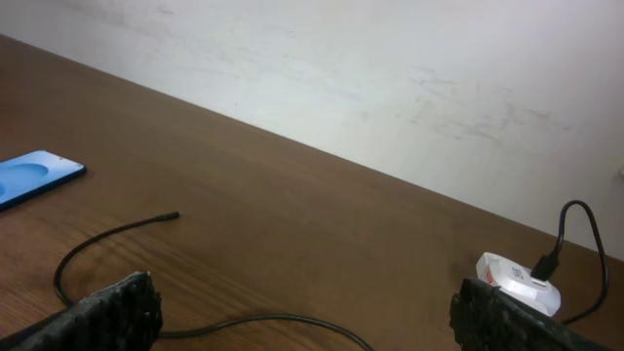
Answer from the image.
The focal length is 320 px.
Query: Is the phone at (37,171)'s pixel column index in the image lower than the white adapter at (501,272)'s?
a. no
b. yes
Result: b
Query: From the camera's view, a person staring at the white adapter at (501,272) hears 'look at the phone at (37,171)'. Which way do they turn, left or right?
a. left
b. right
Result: a
